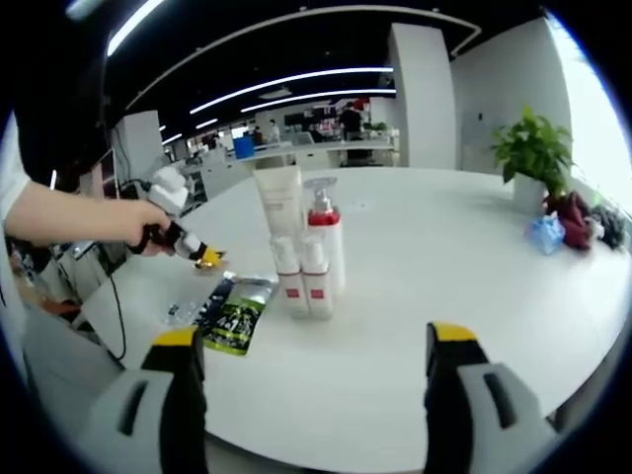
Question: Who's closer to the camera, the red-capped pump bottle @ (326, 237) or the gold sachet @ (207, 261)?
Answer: The red-capped pump bottle is the nearer one.

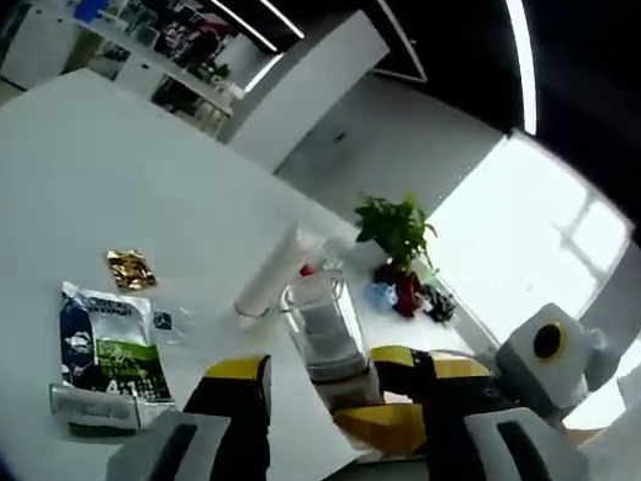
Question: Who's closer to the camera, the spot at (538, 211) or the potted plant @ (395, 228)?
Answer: The potted plant @ (395, 228) is the nearer one.

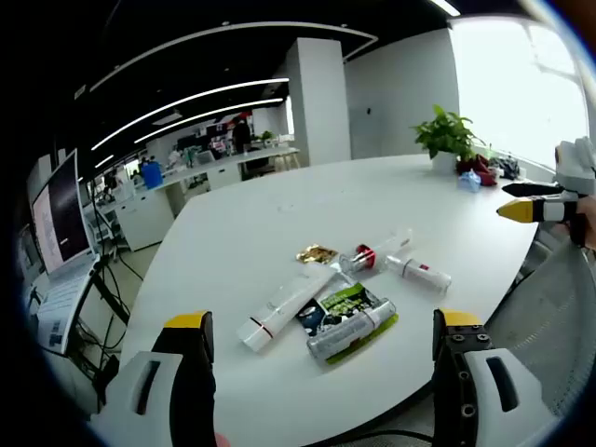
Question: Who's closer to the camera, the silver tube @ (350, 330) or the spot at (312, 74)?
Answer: The silver tube @ (350, 330) is the nearer one.

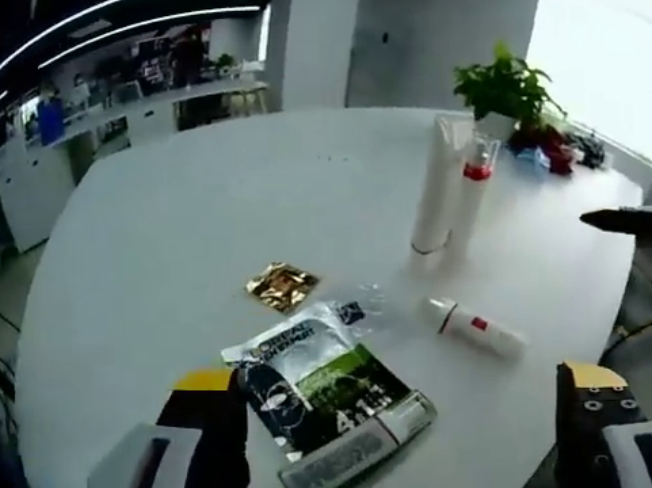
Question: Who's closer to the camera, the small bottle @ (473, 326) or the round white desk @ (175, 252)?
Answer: The small bottle is the nearer one.

